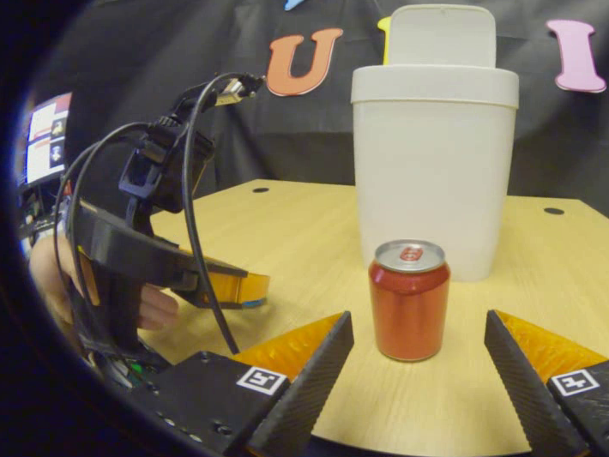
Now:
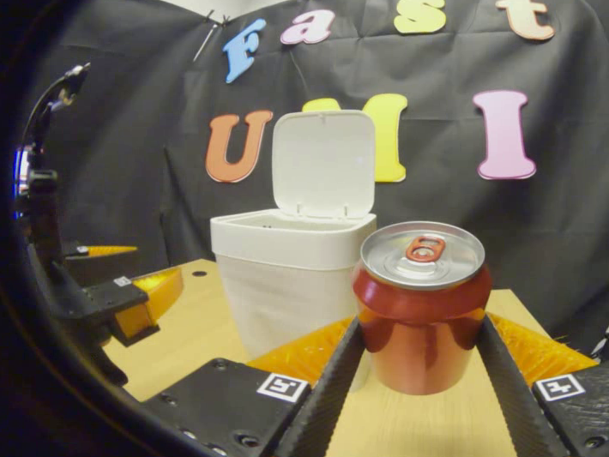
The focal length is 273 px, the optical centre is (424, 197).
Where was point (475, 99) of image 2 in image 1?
[548, 24]
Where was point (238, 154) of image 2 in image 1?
[304, 69]
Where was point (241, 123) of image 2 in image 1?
[307, 42]
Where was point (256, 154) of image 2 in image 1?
[326, 67]
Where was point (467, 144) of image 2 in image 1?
[542, 59]
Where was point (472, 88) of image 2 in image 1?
[543, 16]
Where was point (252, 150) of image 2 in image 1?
[322, 63]
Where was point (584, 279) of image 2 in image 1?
out of view
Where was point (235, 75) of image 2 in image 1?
[295, 3]
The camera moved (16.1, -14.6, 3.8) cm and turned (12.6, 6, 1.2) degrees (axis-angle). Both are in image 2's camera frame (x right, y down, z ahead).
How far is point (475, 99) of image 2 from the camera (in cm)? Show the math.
In image 1: (548, 24)
Lens distortion: too large to triangulate
Depth ≈ 77.3 cm
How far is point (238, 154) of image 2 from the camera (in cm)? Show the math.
In image 1: (304, 69)
Lens distortion: too large to triangulate
Depth ≈ 83.1 cm
